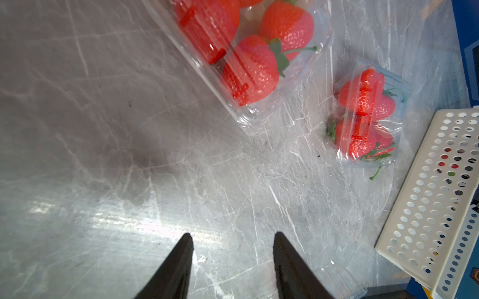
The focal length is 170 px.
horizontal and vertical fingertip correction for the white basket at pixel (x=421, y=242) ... right 32.2 cm, down 17.9 cm
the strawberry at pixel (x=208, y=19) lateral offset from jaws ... left 1.4 cm
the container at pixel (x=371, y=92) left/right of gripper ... right
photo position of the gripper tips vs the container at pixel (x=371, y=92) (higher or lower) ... lower
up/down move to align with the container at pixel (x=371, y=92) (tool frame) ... up 5.8 cm
